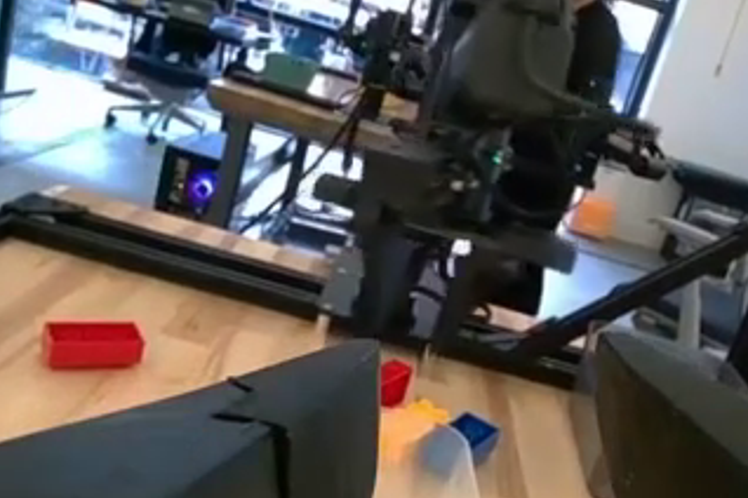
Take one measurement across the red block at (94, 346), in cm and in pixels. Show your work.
Actual size ≈ 6.8 cm
Edge pixels: (43, 346), (144, 346)
Size in pixels = 144 − 43 = 101 px
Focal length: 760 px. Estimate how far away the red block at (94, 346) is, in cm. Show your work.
Depth = focal length × actual size ÷ size in pixels = 760 × 6.8 ÷ 101 = 51.2 cm
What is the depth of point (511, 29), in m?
0.43
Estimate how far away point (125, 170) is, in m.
3.74
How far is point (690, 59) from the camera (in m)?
4.26
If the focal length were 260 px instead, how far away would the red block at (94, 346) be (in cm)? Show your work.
Depth = focal length × actual size ÷ size in pixels = 260 × 6.8 ÷ 101 = 17.5 cm
